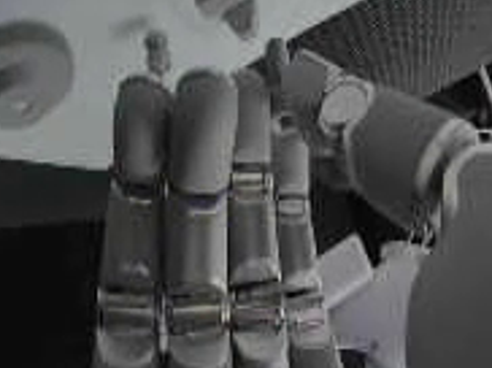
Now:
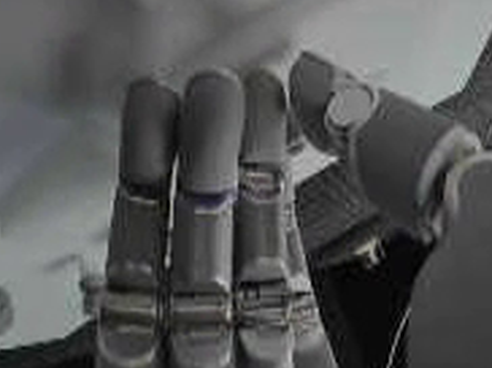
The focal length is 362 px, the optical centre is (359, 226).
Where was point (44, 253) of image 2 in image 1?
[117, 2]
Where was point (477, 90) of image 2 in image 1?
out of view
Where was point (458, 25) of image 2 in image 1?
out of view
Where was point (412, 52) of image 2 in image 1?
out of view
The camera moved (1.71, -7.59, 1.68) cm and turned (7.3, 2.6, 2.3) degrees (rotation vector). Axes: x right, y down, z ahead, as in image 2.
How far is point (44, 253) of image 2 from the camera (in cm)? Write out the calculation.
Match in image 1: (117, 2)
Lens distortion: too large to triangulate
Depth ≈ 13.2 cm
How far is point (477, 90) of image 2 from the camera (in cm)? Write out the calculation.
Match in image 1: out of view, so can't triangulate
Depth ≈ 30.1 cm
